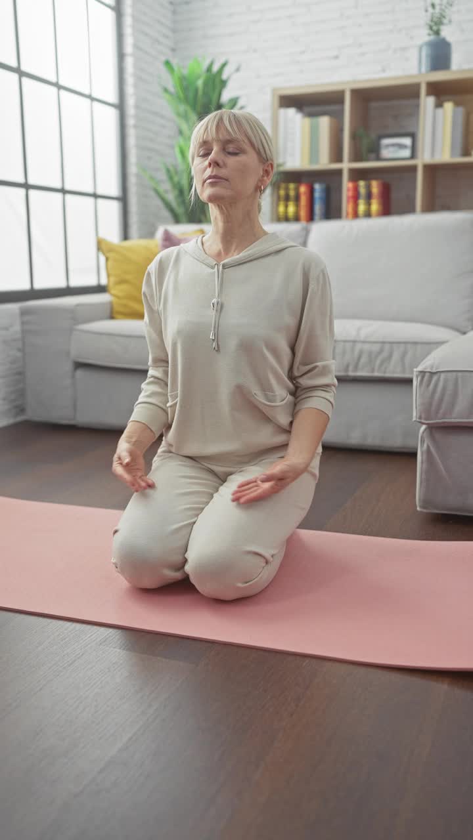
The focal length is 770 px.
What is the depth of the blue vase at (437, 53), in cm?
419.9
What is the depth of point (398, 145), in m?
4.395
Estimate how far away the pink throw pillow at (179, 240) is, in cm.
342.8
